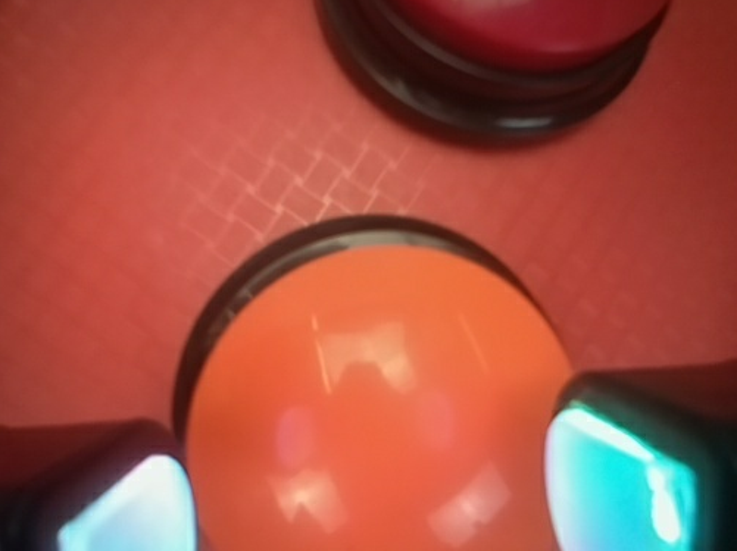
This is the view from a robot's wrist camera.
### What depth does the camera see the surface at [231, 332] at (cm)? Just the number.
8.2

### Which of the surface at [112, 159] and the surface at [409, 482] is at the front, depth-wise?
surface at [409, 482]

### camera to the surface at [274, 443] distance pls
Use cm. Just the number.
8.1

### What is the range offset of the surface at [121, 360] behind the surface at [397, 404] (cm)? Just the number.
2.7

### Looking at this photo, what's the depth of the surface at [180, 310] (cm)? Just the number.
11.2

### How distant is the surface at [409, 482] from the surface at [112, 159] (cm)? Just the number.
9.7

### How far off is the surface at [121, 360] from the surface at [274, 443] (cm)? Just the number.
5.1

